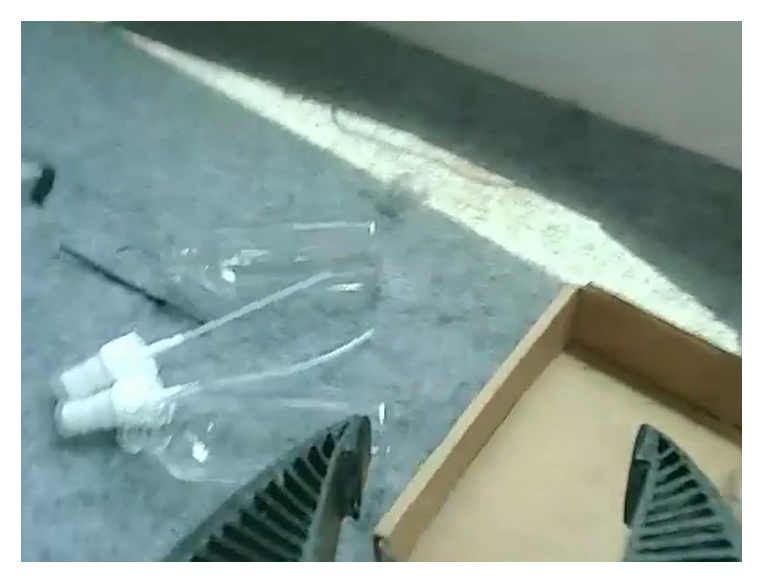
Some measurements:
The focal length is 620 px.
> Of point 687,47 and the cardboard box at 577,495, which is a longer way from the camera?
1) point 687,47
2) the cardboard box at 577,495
1
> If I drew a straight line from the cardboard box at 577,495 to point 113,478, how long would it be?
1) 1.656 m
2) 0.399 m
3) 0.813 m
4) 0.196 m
4
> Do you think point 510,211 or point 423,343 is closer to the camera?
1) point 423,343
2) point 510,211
1
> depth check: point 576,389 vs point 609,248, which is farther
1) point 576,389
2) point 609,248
2
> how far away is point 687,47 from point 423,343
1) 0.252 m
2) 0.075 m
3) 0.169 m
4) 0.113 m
1
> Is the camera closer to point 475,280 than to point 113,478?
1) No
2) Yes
1
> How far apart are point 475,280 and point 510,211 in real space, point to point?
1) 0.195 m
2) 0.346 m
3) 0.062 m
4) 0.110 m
3
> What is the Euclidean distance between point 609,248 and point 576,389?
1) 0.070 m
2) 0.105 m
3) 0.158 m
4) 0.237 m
2
